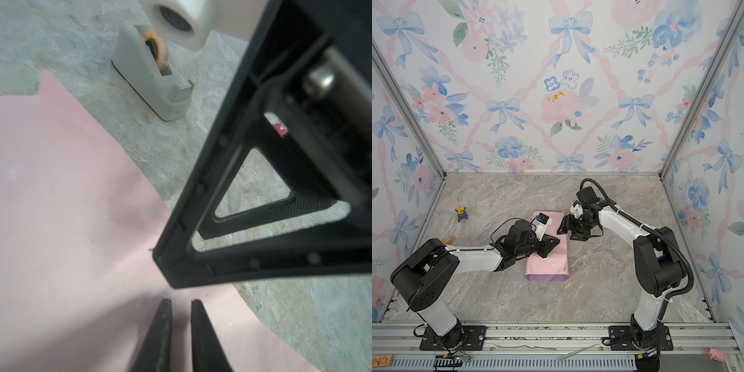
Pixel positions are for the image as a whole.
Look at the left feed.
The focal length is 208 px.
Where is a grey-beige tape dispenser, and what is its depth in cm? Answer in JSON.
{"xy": [157, 87], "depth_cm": 25.4}
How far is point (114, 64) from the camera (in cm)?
27.7
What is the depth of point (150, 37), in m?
0.251
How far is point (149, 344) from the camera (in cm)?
6.8
